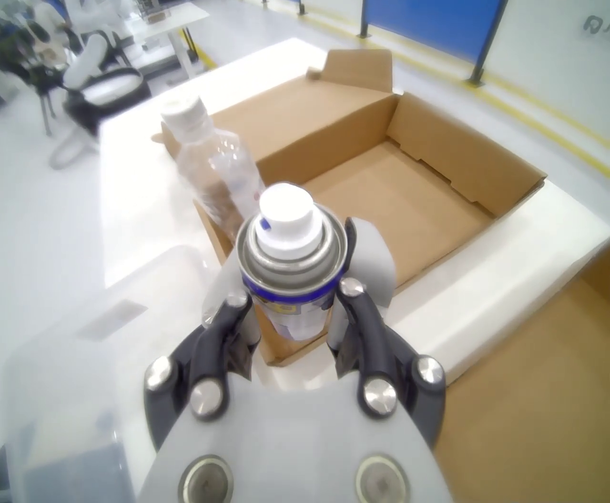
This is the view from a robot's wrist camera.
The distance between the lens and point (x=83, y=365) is 259 mm.
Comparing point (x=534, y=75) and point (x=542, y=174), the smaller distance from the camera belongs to point (x=542, y=174).
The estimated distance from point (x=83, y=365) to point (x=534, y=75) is 2633 mm.
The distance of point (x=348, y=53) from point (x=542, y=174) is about 339 mm.
